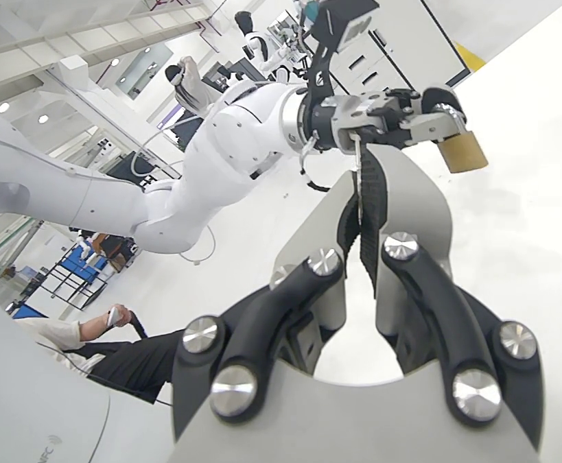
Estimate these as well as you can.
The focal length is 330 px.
farther from camera: the padlock seen at <462, 153> or the surface at <545, 2>?
1) the padlock seen at <462, 153>
2) the surface at <545, 2>
Answer: 2
What's the distance between the padlock seen at <462, 153> and the surface at <545, 2>?
1) 260 cm
2) 185 cm
Answer: 1
So how far is the surface at <555, 372> from the surface at <543, 196>?
1) 31 cm
2) 16 cm
Answer: 2
Determine the distance from the surface at <82, 93> to the surface at <516, 234>.
1) 560 cm
2) 840 cm
Answer: 1
Between the surface at <516, 234> and the surface at <112, 27>, what's closest to the camera?
1) the surface at <516, 234>
2) the surface at <112, 27>
Answer: 1
